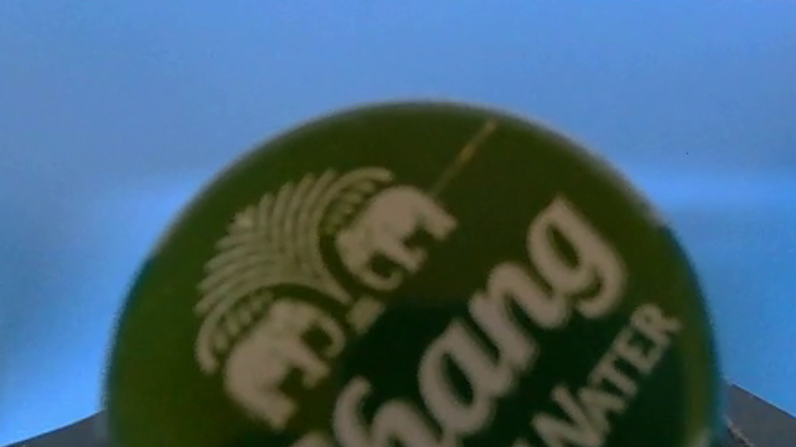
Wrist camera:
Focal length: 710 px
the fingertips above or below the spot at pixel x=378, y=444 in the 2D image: Above.
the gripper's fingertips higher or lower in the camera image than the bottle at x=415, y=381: Higher.
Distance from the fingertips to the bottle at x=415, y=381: 0.089 metres.
